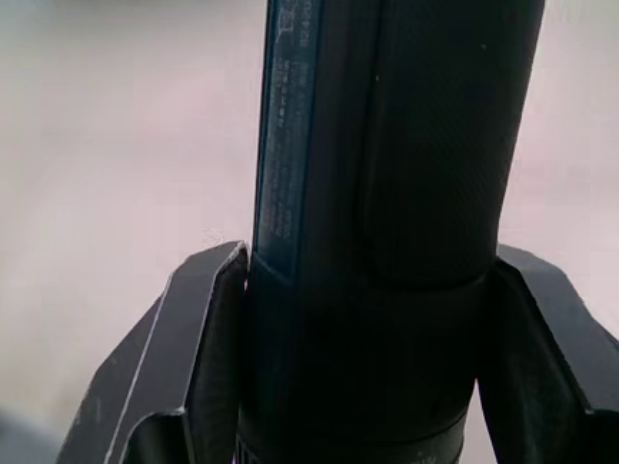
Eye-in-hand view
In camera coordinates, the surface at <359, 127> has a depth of 7 cm.
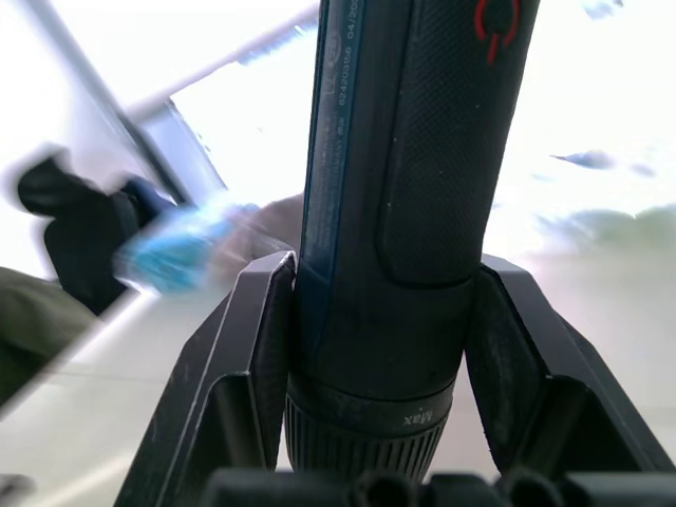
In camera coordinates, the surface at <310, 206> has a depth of 7 cm.
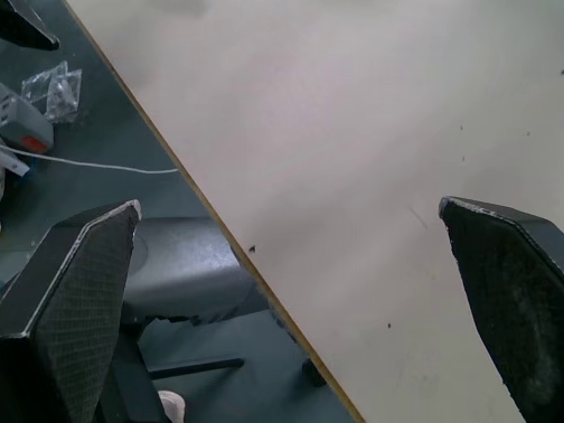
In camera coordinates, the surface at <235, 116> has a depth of 23 cm.
